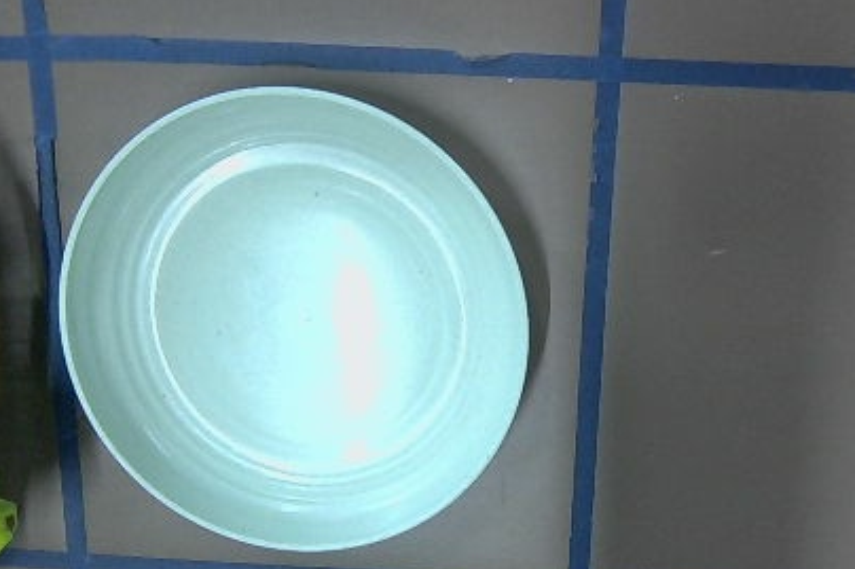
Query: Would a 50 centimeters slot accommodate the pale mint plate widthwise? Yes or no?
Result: Yes
